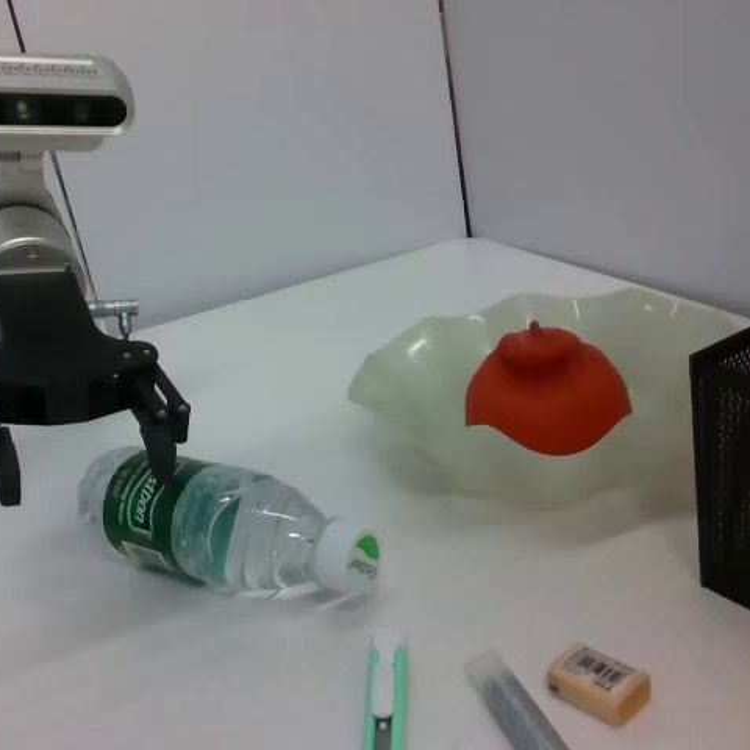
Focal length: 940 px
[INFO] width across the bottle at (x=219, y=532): 0.061m
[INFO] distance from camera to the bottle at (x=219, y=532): 0.461m
